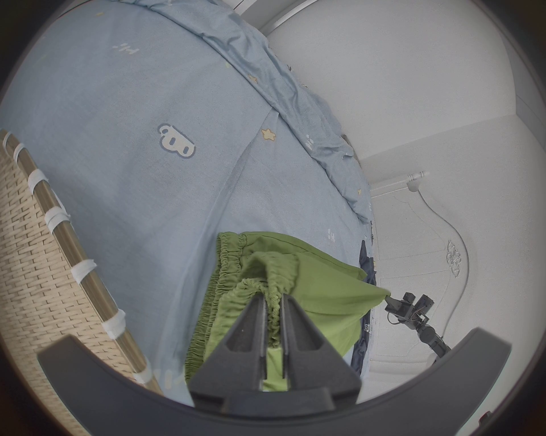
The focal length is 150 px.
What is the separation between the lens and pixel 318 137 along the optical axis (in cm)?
41.0

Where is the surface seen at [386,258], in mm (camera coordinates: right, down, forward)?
(778, 275, 837)

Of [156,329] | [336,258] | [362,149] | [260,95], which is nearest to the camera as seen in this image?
[156,329]

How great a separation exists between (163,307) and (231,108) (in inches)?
11.80

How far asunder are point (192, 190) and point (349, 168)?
0.609 m

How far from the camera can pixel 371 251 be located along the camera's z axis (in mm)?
862

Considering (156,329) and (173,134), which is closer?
(156,329)

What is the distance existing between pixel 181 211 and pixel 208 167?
0.219ft

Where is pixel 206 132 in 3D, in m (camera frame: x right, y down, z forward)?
(-0.092, -0.118, 0.174)

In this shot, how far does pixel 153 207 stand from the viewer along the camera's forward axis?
116 mm

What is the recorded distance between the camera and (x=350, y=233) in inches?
21.80

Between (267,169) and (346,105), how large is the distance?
4.451 feet

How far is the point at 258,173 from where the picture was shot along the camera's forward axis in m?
0.235

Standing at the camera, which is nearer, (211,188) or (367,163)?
(211,188)

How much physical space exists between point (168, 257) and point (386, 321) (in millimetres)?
1124

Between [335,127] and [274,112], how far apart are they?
369 millimetres

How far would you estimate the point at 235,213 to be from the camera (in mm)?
186

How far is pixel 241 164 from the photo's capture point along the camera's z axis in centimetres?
21.1

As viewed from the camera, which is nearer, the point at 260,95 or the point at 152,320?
the point at 152,320

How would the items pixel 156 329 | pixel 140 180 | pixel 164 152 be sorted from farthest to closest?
pixel 164 152 > pixel 140 180 > pixel 156 329

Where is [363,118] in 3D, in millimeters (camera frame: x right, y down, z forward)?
(841, -930, 1066)

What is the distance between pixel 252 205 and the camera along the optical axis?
0.211 meters

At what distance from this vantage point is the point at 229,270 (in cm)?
14.3
